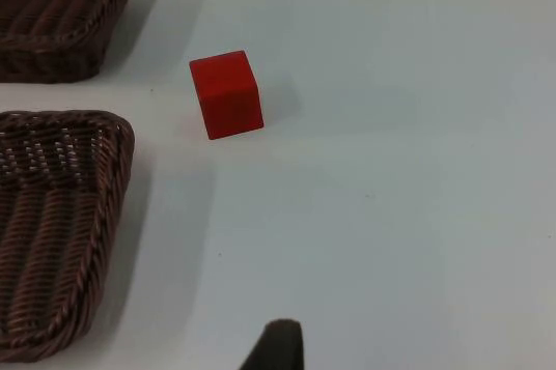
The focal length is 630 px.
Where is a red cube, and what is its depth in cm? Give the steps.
Pixel: (226, 94)
Endpoints: (218, 55), (237, 133)
Span in pixels = √((237 − 218)² + (133 − 55)²) = 80 px
Physical span ≈ 6.8 cm
Distance = focal length × physical span ÷ span in pixels = 630 × 6.8 ÷ 80 = 53.5 cm
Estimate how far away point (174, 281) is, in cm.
45.4
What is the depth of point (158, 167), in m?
0.526
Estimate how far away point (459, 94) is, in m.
0.569
